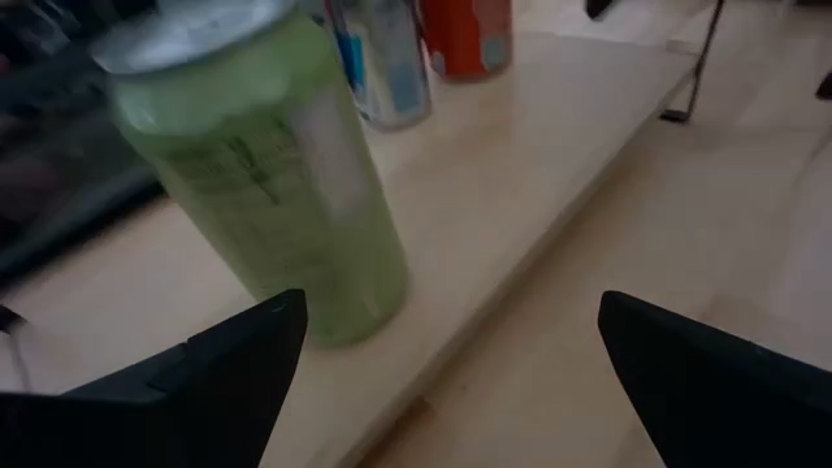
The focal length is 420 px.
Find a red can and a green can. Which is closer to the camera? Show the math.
Red can: at (466, 25), depth ≈ 28.3 cm
Green can: at (232, 98), depth ≈ 11.2 cm
Depths: 11.2 < 28.3
Closer: green can
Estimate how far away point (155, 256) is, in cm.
24.7
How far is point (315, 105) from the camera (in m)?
0.13
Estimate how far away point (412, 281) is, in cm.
19.7
